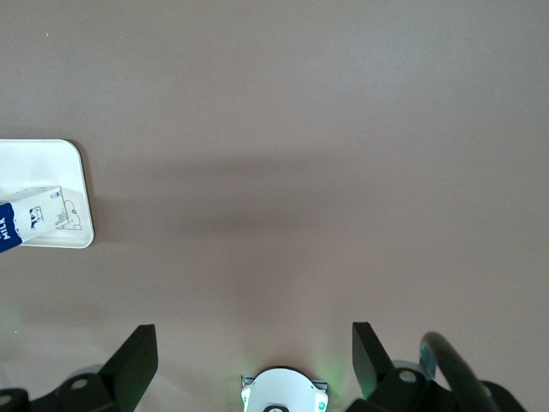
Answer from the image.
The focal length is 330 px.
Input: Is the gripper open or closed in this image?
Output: The gripper is open.
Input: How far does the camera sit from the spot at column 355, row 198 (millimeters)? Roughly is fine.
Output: 577 millimetres
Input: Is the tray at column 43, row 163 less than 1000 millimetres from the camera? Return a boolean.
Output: true
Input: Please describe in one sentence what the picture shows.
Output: The picture shows a plain greyish-brown surface with a white tray at the left edge holding a white and blue package, while black gripper parts and a white rounded device are visible along the bottom.
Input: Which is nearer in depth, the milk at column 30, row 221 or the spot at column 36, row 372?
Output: the milk at column 30, row 221
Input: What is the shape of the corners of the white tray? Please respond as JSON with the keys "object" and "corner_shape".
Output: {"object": "white tray", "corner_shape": "rounded"}
